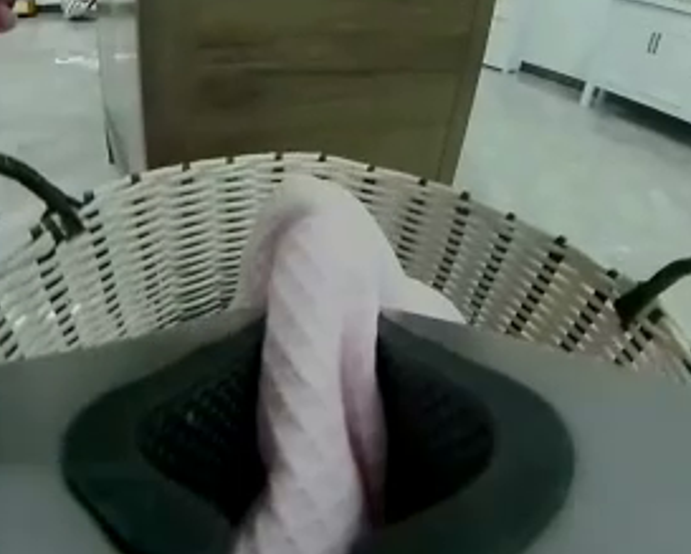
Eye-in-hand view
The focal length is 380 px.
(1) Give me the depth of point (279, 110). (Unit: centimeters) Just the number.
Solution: 33
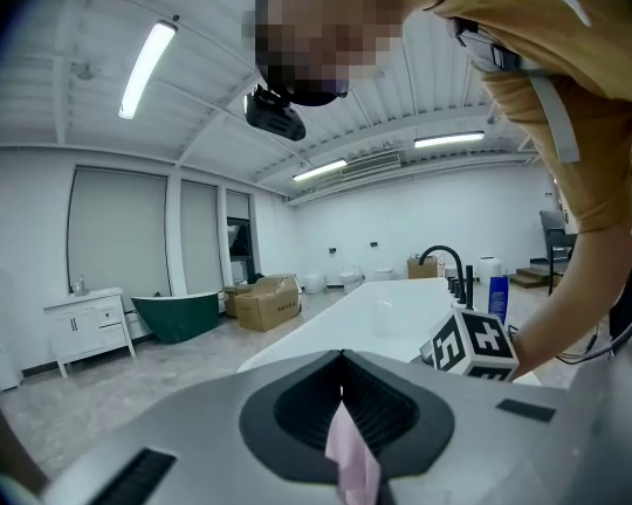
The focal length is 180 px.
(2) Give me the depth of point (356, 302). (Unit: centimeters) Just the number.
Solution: 130
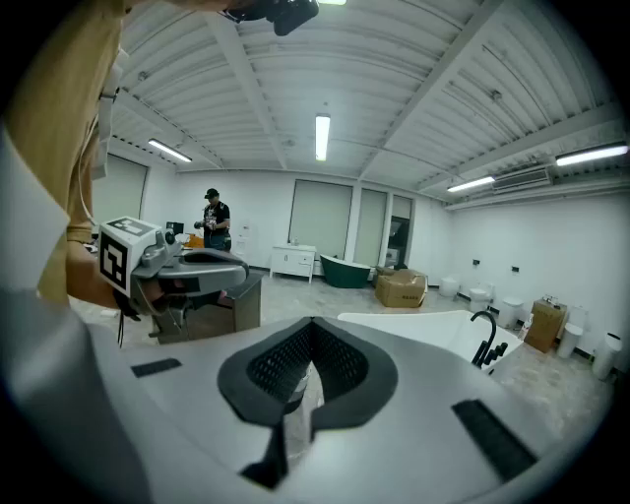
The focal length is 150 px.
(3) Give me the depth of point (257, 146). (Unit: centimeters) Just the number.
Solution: 272
